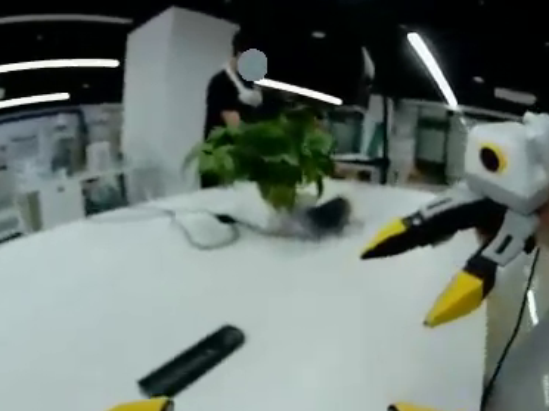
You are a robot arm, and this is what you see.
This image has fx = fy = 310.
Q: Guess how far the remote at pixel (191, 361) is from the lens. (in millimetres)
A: 309
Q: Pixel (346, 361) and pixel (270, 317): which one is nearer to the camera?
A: pixel (346, 361)
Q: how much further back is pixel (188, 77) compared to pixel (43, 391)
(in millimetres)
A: 2818
